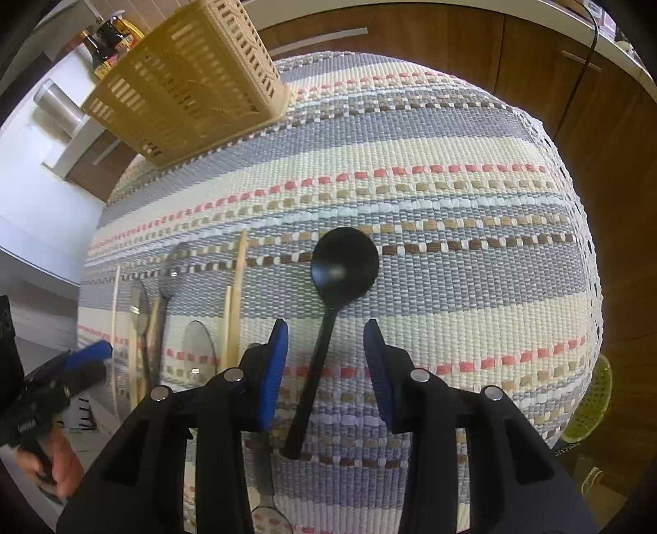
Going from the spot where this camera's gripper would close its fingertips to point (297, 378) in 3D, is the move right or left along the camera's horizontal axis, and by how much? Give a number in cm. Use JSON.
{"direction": "left", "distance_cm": 1.9}

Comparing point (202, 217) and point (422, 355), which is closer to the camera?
point (422, 355)

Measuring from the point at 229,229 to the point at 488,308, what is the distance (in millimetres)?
185

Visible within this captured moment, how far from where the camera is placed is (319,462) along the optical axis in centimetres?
11.8

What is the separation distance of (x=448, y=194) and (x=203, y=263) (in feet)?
0.603

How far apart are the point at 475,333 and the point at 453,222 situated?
0.219 ft

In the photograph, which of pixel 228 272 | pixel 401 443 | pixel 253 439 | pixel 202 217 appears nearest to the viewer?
pixel 401 443

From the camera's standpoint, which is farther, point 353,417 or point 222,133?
point 222,133

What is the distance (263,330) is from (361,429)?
84mm

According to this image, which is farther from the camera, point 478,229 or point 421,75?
point 421,75

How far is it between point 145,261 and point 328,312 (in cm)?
19.7

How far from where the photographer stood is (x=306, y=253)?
15.8cm

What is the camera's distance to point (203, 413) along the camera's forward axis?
5.9 centimetres

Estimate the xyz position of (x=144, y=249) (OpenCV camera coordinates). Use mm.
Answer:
(-191, -19, 212)

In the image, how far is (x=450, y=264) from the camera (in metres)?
0.133

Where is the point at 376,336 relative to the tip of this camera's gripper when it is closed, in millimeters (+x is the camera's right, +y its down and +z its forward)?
(20, -7, -25)

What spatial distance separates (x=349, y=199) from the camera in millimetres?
162

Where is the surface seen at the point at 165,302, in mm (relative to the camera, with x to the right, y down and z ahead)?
(-139, 30, 183)

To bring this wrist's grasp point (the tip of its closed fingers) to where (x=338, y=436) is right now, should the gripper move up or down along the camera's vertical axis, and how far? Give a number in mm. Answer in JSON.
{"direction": "down", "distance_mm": 61}

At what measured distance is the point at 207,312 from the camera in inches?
6.58

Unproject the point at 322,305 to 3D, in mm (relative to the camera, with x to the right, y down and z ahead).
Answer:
(-3, 22, 146)

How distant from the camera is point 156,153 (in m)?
0.221

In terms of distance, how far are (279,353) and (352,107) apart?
0.659ft

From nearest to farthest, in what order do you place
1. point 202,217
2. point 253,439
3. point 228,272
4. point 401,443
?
point 401,443
point 253,439
point 228,272
point 202,217

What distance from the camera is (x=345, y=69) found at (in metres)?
0.211

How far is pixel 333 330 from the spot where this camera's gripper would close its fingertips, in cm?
1.1

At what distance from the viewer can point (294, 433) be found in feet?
0.416
